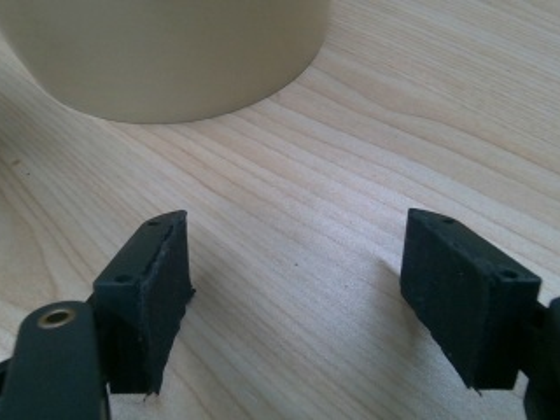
### How far from the camera would you say the spot at (359, 79) is?
approximately 15.1 centimetres

### From the spot at (501, 42), how far is the spot at (359, 79)?
approximately 6.8 centimetres

### Please determine whether the spot at (237, 137) is closer to the camera than the spot at (126, 345). True or false?
false

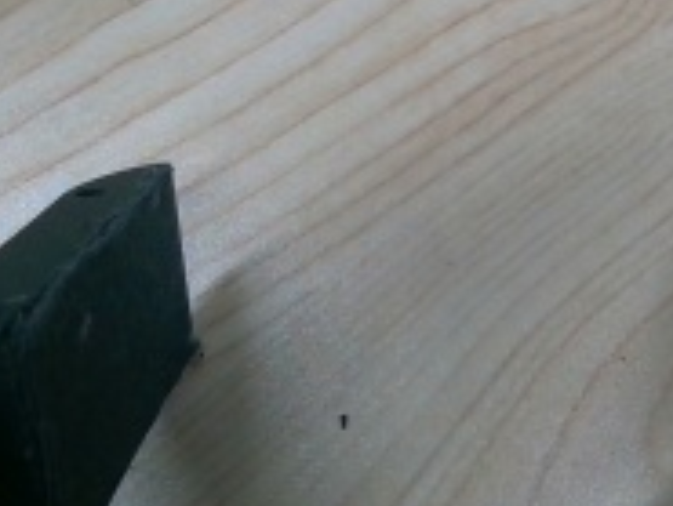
### How far from the camera would you say the spot at (652, 103) is?
approximately 11.2 centimetres

### From the spot at (500, 96), how far is the spot at (645, 333)?
approximately 4.1 centimetres

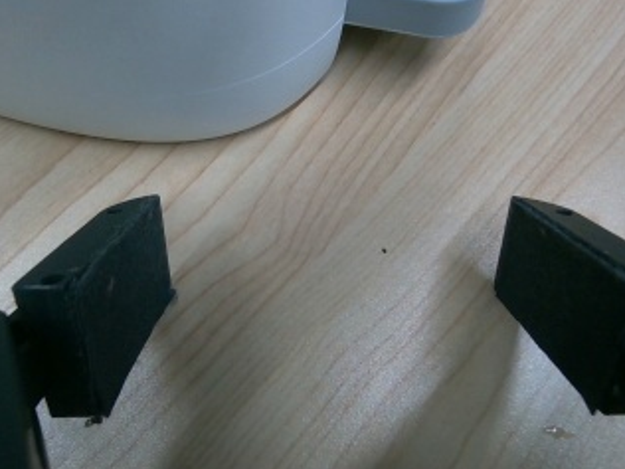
### How far from the camera would you say the spot at (165, 80) is?
approximately 9.5 centimetres

### From the spot at (491, 220), how far is the spot at (91, 133)?
approximately 10.7 centimetres

